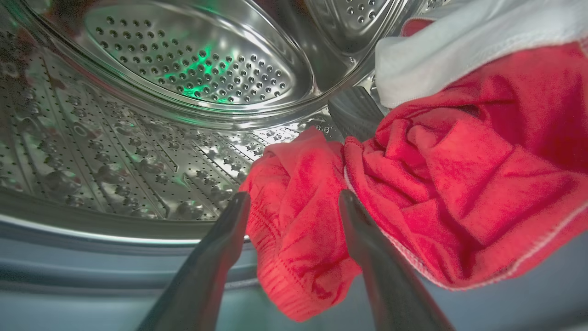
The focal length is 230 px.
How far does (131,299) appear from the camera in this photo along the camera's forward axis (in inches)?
4.86

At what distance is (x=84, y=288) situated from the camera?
115 millimetres

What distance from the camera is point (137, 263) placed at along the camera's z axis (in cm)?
13.9

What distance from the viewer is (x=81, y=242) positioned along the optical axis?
129 millimetres

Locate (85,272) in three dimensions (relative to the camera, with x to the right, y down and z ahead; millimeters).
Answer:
(-119, 64, 121)

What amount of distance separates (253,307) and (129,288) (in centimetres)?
7.4

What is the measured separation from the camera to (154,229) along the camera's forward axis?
6.23 inches

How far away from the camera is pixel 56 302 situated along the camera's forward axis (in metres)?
0.103

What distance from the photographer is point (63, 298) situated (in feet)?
0.349

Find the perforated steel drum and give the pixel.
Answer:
(138, 138)

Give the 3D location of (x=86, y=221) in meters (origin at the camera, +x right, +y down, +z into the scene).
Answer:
(-0.135, 0.040, 0.139)

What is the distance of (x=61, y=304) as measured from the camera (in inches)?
4.12
